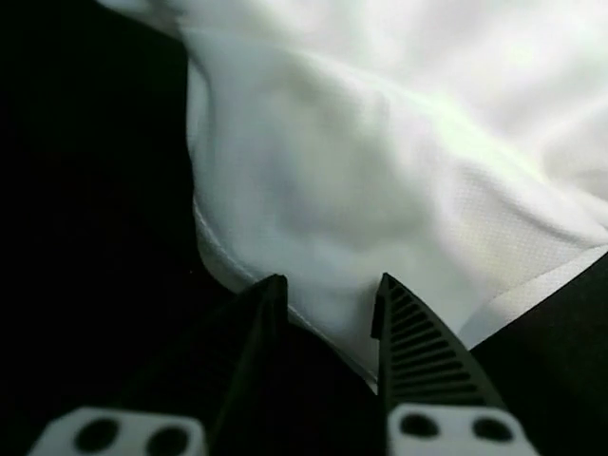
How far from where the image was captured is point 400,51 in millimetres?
141

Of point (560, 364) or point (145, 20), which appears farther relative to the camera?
point (560, 364)

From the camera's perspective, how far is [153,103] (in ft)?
0.430

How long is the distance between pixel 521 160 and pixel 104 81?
0.137 meters

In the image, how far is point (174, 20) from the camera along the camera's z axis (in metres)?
0.124

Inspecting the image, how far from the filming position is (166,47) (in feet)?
0.417

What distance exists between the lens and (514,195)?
0.481ft

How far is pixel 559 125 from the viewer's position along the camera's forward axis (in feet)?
0.481

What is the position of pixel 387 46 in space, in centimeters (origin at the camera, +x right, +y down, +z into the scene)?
(2.8, -5.7, 14.0)

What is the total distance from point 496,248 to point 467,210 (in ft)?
0.061

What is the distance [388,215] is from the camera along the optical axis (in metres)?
0.148

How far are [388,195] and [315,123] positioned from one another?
0.113ft

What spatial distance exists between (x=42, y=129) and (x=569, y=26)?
6.46 inches

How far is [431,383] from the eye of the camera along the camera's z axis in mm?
95

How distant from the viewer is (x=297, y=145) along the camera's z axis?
14.1 cm

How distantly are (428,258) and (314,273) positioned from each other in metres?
0.041

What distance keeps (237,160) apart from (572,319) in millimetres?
140

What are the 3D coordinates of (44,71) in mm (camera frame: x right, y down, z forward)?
(-74, -44, 126)

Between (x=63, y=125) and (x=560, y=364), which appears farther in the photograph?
(x=560, y=364)

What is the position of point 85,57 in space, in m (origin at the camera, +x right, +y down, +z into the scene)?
(-0.062, -0.048, 0.125)
